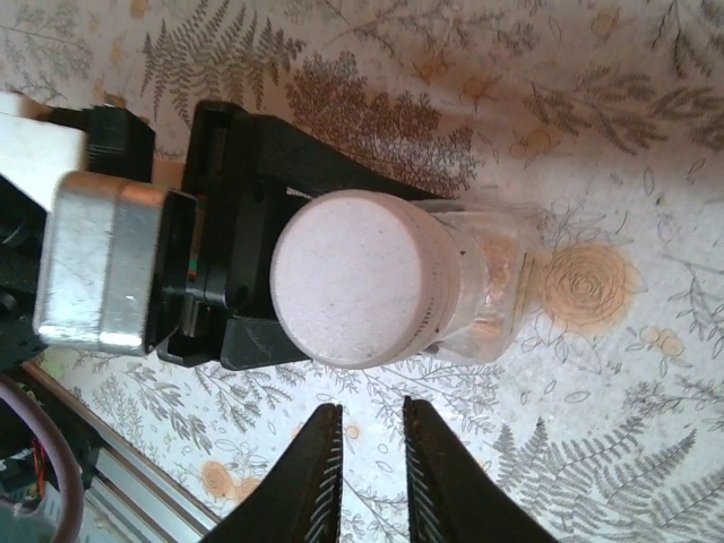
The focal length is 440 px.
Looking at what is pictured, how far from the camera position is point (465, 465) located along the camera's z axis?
2.51 inches

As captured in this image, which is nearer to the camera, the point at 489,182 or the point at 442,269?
the point at 442,269

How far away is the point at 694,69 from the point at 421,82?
131 millimetres

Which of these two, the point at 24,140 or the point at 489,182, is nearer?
the point at 24,140

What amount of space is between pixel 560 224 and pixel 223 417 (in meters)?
0.266

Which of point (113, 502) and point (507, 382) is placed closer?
point (507, 382)

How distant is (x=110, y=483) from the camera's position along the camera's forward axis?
1.262 feet

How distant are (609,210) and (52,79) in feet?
1.564

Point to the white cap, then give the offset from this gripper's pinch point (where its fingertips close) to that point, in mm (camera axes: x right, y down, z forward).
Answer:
(356, 277), offset (-3, -32, -2)

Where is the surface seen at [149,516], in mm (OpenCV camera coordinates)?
(-178, 200, 363)

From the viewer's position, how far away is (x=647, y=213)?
0.209 m

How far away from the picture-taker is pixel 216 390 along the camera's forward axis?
330 mm

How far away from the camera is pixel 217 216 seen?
0.519ft

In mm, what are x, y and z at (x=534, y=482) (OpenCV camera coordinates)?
(92, 111, 235)

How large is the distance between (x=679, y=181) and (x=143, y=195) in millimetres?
224

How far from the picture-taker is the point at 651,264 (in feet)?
0.685

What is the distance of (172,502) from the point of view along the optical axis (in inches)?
13.85

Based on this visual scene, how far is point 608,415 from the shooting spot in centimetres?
21.9
